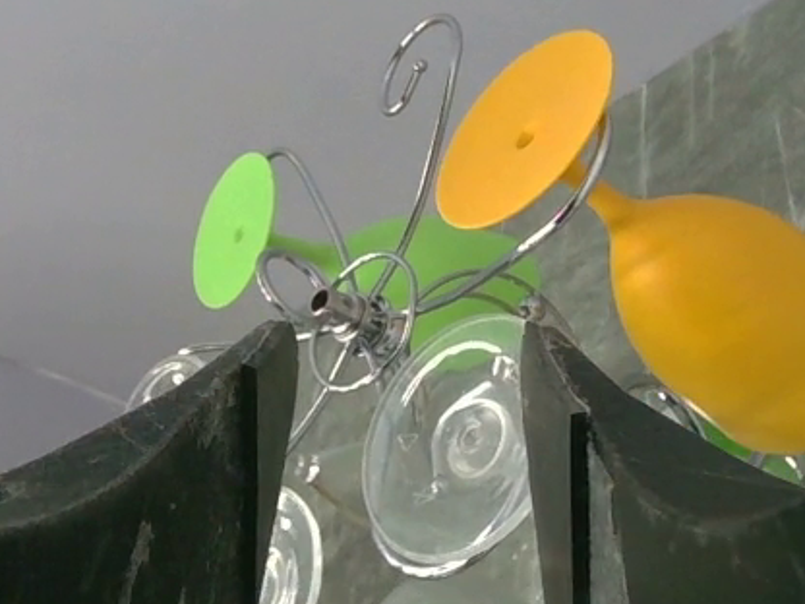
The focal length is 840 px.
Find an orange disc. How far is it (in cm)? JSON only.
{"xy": [525, 130], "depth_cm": 26.7}
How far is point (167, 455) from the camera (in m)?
0.09
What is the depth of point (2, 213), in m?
0.80
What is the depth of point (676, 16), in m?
0.67
